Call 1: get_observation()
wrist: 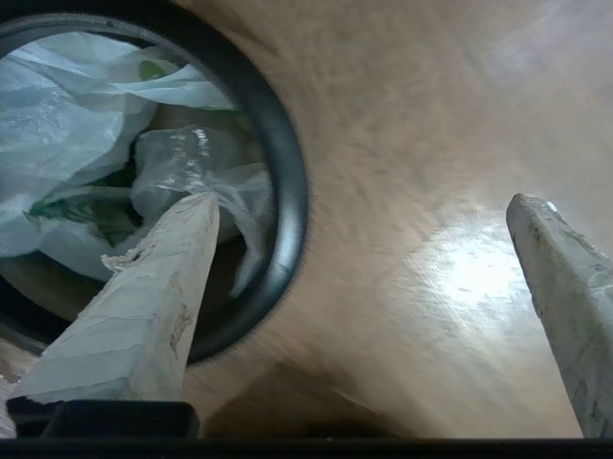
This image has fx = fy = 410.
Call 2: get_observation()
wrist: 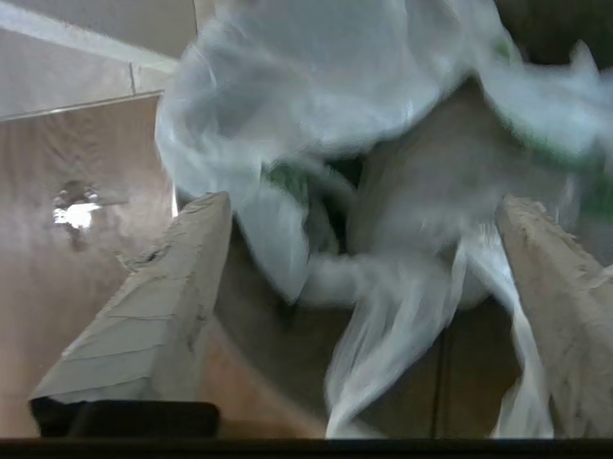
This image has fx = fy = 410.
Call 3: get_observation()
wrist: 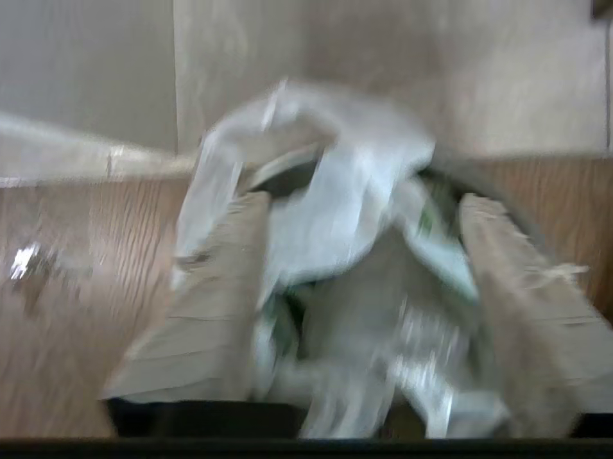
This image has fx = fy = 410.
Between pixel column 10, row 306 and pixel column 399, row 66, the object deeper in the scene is pixel column 10, row 306.
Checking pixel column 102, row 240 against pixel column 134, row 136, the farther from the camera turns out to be pixel column 102, row 240.
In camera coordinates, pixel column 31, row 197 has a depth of 0.605 metres.
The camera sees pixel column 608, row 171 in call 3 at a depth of 0.429 metres.
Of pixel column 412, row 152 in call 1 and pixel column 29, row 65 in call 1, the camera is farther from pixel column 412, row 152 in call 1.
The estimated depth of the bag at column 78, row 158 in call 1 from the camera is 0.269 metres.
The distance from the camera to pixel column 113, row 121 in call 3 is 0.435 metres.
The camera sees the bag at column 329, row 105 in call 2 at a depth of 0.172 metres.
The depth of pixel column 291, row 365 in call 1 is 0.631 metres.
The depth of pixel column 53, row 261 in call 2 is 0.629 metres.
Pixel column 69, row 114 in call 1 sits 0.264 metres from the camera.
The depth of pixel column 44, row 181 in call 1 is 0.263 metres.
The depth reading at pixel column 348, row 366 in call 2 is 0.179 metres.
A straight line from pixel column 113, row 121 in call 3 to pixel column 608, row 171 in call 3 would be 0.527 metres long.
